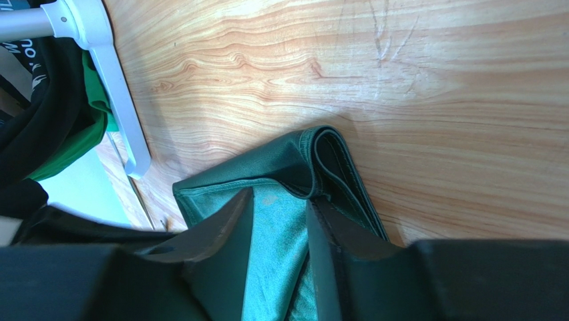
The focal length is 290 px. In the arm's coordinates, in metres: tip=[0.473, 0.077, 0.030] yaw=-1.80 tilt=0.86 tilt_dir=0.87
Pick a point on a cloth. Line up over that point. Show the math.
Cloth: at (299, 168)
Spot straight below the gripper: (290, 185)
Gap right in the picture ≈ 0.006 m
Gap up in the picture ≈ 0.014 m
Picture right, in the arm's axes = (cos(yaw), sin(yaw)) = (cos(-1.80), sin(-1.80)) = (-0.227, -0.974)
Picture up, in the arm's axes = (-sin(yaw), cos(yaw)) = (0.974, -0.227)
Move = gap right × picture right + gap up × picture up = 0.006 × (-0.227, -0.974) + 0.014 × (0.974, -0.227) = (0.012, -0.009) m
Goal = tip + move = (0.473, 0.077) + (0.012, -0.009) = (0.485, 0.068) m
Length of the move = √(0.012² + (-0.009)²) = 0.015 m
Already lined up (within 0.02 m)? 0.015 < 0.02, so yes
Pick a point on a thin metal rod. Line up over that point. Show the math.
Thin metal rod: at (24, 23)
Spot straight below the gripper: (290, 185)
Gap right in the picture ≈ -0.277 m
Gap up in the picture ≈ 0.068 m
Picture right, in the arm's axes = (cos(yaw), sin(yaw)) = (cos(-1.80), sin(-1.80)) = (-0.227, -0.974)
Picture up, in the arm's axes = (-sin(yaw), cos(yaw)) = (0.974, -0.227)
Move = gap right × picture right + gap up × picture up = -0.277 × (-0.227, -0.974) + 0.068 × (0.974, -0.227) = (0.129, 0.254) m
Goal = tip + move = (0.473, 0.077) + (0.129, 0.254) = (0.602, 0.331) m
Length of the move = √(0.129² + 0.254²) = 0.285 m
Already lined up (within 0.02 m)? 0.285 ≥ 0.02, so no
